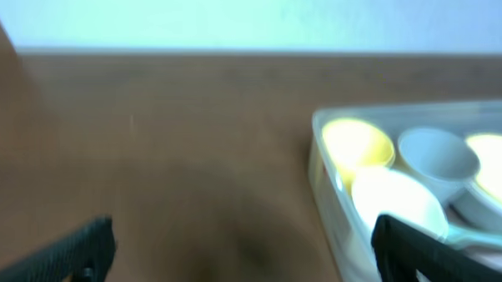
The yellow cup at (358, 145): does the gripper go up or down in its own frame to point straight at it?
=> down
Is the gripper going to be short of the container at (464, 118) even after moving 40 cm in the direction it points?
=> no
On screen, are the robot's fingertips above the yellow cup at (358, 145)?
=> no
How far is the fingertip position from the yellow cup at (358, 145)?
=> 26.3 cm
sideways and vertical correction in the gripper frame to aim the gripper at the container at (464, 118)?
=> 28.2 cm to the right, then 5.9 cm down
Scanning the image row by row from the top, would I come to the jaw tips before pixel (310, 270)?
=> yes
